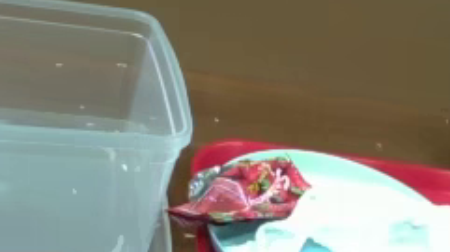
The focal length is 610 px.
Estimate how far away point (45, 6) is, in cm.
42.6
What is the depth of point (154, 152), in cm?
30.6
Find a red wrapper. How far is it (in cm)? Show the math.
Location: (253, 189)
Edge pixels: (191, 195), (307, 184)
Apparent size = √((307 - 191)² + (195 - 184)²) = 117 px
Real size ≈ 8.3 cm
Depth = focal length × real size / apparent size = 610 × 8.3 / 117 = 43.3 cm
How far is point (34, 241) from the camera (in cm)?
34.6
